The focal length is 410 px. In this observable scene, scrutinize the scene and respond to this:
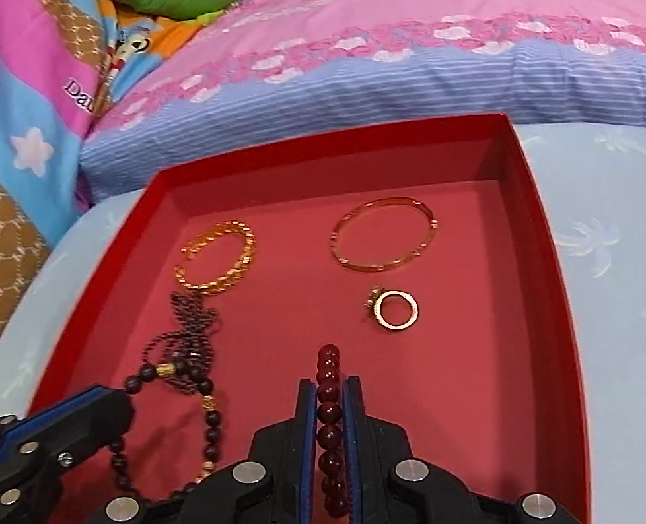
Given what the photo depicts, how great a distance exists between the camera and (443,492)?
0.220 ft

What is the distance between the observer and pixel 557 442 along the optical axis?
0.111m

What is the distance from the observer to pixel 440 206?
0.234 meters

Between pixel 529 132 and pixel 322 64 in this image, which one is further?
pixel 322 64

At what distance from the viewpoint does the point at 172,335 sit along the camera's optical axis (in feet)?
0.729

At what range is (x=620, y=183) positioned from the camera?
0.670ft

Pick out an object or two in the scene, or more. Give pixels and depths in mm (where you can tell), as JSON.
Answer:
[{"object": "thin gold bangle", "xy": [383, 235]}, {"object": "gold ring", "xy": [395, 309]}, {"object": "dark red bead bracelet", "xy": [330, 429]}, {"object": "twisted gold bangle", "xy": [216, 258]}, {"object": "dark bead chain", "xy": [190, 324]}, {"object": "red tray", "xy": [552, 273], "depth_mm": 133}]

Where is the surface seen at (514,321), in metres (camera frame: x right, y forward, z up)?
(0.088, 0.171, -0.026)

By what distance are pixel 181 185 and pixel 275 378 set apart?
166 millimetres

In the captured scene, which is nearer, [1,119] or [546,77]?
[546,77]

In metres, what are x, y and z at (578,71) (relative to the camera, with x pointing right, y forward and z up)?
(0.204, 0.258, 0.159)

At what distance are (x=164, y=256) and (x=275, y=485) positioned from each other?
0.235 metres

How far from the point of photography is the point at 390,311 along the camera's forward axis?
197 mm

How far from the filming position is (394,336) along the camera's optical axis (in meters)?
0.187

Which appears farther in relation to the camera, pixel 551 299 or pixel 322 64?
pixel 322 64

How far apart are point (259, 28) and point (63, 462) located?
23.98 inches

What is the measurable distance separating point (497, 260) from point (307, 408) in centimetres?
14.1

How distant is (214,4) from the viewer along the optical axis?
2.372 feet
